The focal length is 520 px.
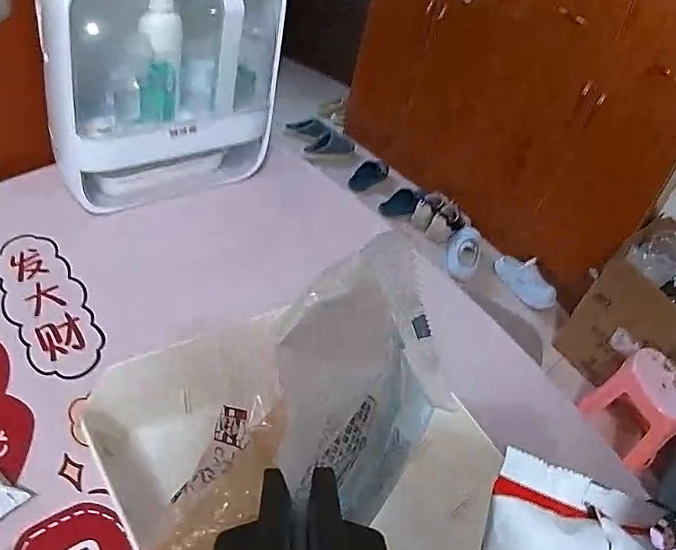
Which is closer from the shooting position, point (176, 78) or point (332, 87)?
point (176, 78)

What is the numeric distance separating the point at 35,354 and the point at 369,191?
1831 mm

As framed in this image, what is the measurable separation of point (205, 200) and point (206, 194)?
0.045 feet

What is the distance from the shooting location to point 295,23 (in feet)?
10.15

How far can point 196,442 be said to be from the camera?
38.6cm

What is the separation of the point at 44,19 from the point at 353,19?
8.651ft

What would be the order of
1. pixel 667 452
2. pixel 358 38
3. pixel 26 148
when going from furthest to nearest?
pixel 358 38, pixel 667 452, pixel 26 148

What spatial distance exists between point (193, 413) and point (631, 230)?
1649 mm

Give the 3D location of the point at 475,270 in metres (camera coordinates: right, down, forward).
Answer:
(0.516, -0.026, 1.897)

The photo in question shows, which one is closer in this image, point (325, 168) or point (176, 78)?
point (176, 78)

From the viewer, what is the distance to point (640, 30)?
51.18 inches

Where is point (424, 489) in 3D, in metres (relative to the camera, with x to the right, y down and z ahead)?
(0.075, 0.174, 0.399)

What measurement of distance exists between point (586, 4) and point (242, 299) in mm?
1589

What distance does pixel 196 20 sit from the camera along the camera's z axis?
0.52 m

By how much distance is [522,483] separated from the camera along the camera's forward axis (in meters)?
0.16

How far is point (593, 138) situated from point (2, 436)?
179.2 centimetres

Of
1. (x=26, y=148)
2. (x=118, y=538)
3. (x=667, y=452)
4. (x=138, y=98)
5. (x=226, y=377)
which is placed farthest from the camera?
(x=667, y=452)

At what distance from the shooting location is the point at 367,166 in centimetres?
218.5

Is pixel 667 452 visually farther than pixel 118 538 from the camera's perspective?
Yes

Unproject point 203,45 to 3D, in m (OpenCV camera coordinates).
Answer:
(-0.142, -0.261, 0.527)

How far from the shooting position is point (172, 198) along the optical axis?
61.9cm

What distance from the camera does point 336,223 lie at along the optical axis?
25.40 inches

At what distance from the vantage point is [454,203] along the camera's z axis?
2.05 m
